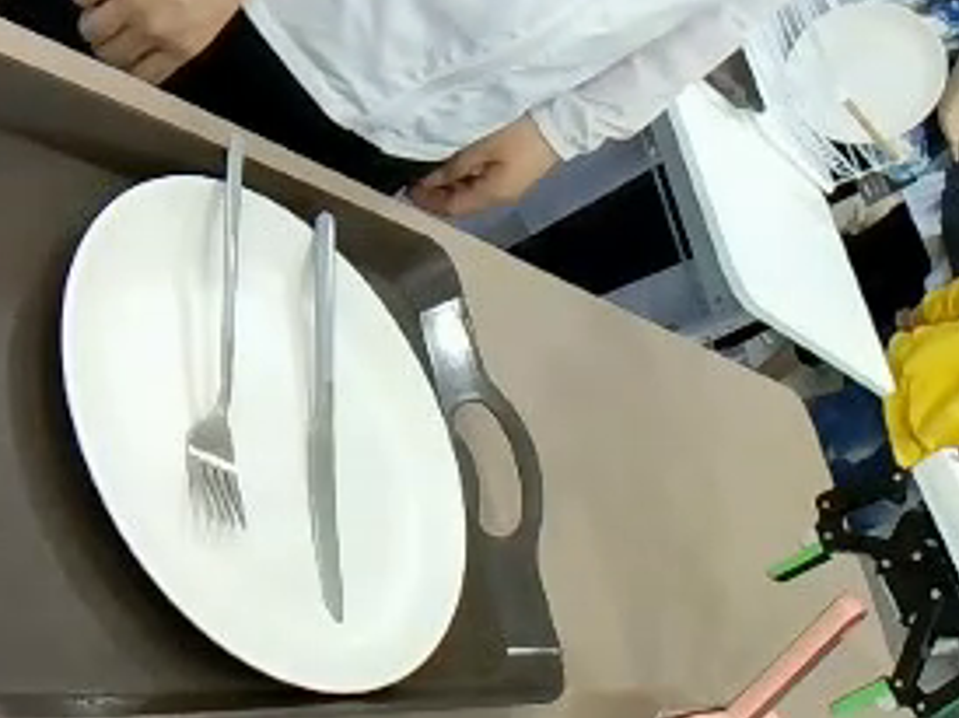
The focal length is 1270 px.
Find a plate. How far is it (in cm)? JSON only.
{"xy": [145, 271], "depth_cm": 52.9}
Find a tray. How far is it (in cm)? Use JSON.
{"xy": [43, 628], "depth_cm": 43.4}
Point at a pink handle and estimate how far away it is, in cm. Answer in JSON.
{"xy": [845, 614], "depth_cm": 75.9}
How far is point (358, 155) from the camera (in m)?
0.85
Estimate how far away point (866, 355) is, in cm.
176.5
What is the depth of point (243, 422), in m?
0.56
